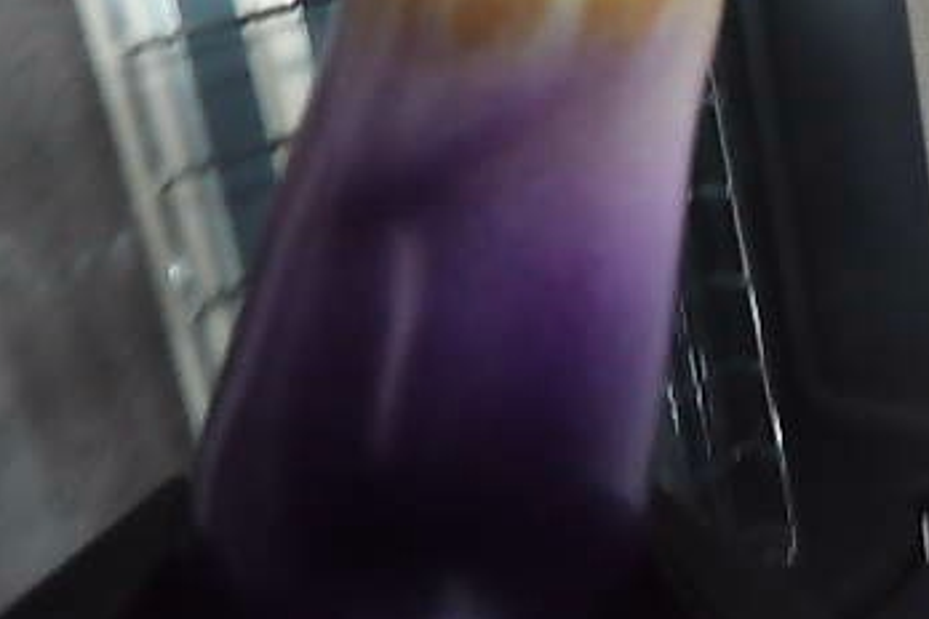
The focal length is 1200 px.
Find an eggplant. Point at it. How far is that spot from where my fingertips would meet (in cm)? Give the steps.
Where the fingertips would meet: at (404, 512), depth ≈ 12.3 cm
Eggplant: at (436, 412), depth ≈ 8.6 cm
Ahead = object depth − fingertip depth = 8.6 − 12.3 = -3.7 cm
Right of the fingertips ≈ 0.2 cm
Down from the fingertips ≈ -1.6 cm
Distance = √(ahead² + right² + down²) = √((-3.7)² + 0.2² + (-1.6)²) = 4.0 cm
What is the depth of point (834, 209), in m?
0.395
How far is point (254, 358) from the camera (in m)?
0.091
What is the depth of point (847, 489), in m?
0.409
